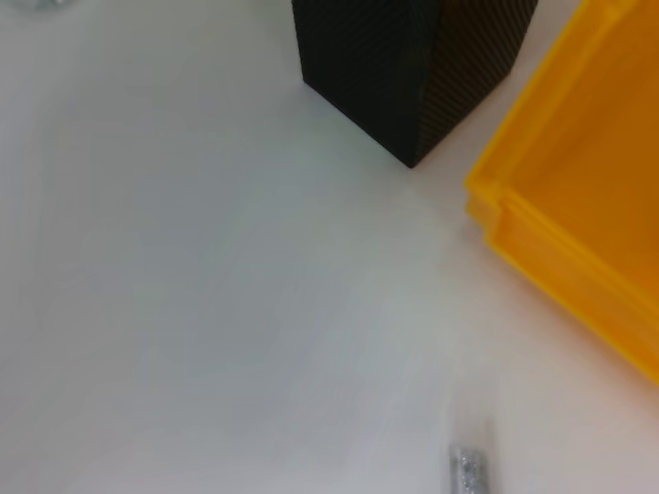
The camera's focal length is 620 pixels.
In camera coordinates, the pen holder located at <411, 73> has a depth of 22.2 cm.
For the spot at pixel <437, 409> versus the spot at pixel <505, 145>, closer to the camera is the spot at pixel <505, 145>.
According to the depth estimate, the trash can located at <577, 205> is 27.4 cm from the camera.
